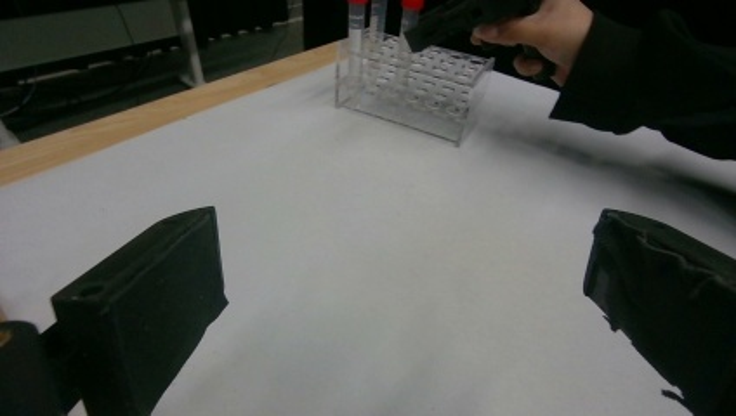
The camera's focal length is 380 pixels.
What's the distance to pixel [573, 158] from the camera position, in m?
~0.404m
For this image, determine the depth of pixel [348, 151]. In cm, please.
~38.2cm
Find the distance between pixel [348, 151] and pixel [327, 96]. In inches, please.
~4.9in
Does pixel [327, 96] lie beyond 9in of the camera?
yes
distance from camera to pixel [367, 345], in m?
~0.228m
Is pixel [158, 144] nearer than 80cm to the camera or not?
yes
